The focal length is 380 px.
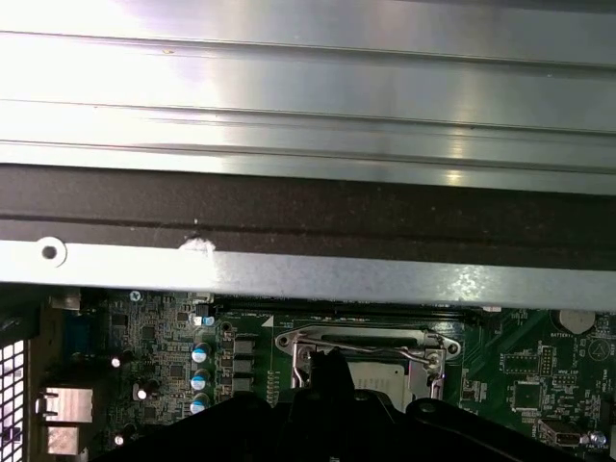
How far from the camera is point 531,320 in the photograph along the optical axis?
0.697 feet

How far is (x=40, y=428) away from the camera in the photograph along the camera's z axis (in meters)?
0.181

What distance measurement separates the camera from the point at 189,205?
57 mm

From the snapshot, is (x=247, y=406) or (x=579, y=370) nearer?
(x=247, y=406)

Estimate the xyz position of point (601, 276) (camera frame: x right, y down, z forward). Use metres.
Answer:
(0.047, 0.006, 0.060)

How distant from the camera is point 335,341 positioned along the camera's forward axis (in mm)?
208

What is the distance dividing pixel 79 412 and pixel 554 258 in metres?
0.207

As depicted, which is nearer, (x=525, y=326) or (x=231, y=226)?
(x=231, y=226)

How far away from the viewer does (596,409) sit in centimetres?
21.5

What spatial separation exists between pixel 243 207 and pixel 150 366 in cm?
18.7

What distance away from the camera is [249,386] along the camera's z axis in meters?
0.207

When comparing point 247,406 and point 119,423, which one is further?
point 119,423

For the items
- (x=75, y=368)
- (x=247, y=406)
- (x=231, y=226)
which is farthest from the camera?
(x=75, y=368)

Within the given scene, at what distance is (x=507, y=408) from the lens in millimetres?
214

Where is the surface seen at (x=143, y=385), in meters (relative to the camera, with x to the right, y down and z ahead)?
(-0.087, 0.079, 0.203)

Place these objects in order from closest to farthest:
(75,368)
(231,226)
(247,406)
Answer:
(231,226) < (247,406) < (75,368)

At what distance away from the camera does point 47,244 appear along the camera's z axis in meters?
0.058

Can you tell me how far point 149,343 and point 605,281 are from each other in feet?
0.680

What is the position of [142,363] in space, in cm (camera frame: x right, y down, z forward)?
(-9.0, 6.9, 21.0)

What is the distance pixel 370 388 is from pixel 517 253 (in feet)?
0.540

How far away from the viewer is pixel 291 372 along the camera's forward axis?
21.1 centimetres

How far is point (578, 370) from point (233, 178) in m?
0.243

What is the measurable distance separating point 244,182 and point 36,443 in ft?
0.662
